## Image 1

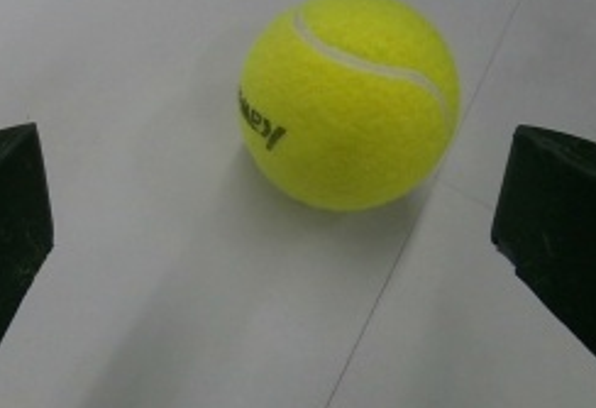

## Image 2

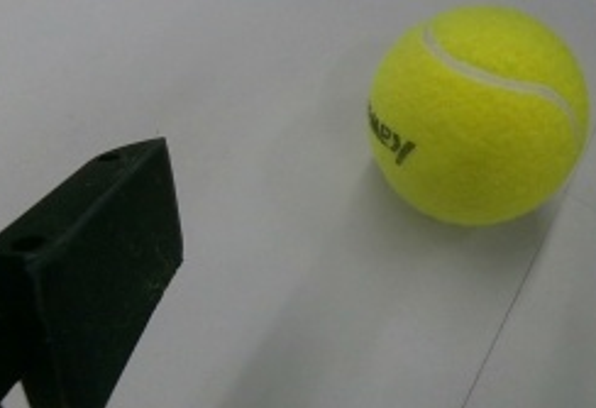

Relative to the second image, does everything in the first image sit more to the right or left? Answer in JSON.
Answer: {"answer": "left"}
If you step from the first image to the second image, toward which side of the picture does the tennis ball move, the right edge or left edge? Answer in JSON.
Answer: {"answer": "right edge"}
